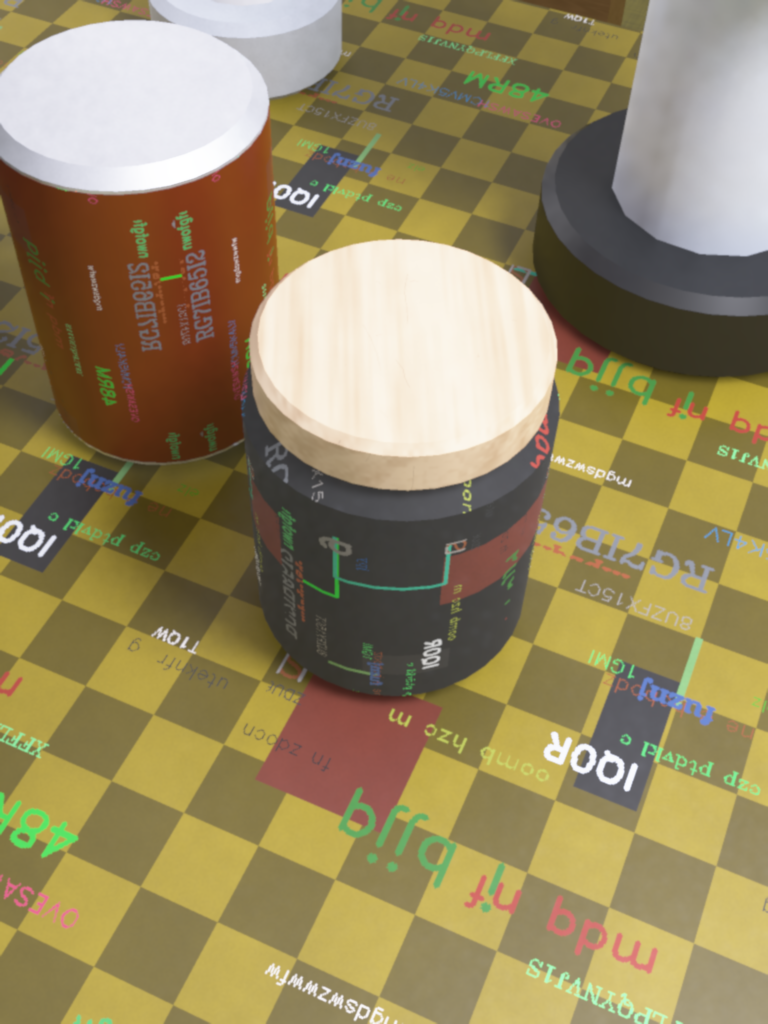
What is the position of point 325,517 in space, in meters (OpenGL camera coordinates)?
(-0.013, -0.001, -0.280)

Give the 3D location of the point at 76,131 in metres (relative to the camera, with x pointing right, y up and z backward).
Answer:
(-0.077, 0.095, -0.312)

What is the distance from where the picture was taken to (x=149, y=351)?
0.35 m

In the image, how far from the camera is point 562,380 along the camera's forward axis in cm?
41.6

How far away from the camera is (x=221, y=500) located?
0.38 meters

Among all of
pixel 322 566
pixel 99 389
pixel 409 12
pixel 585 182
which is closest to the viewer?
pixel 322 566

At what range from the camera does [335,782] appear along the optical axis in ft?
1.06

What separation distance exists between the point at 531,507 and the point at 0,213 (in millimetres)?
265

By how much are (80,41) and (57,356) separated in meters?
0.09

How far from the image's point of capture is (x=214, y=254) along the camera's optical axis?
330mm

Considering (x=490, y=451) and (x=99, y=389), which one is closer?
(x=490, y=451)

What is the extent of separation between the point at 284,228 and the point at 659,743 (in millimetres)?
237

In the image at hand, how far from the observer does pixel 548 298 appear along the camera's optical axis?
1.425ft

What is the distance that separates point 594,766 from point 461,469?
10.4cm

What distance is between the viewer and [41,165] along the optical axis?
0.31 metres

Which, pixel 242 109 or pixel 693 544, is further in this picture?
pixel 693 544

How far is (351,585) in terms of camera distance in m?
0.30

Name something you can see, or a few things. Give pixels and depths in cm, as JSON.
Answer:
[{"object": "jar", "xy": [397, 461], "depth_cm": 26.3}]
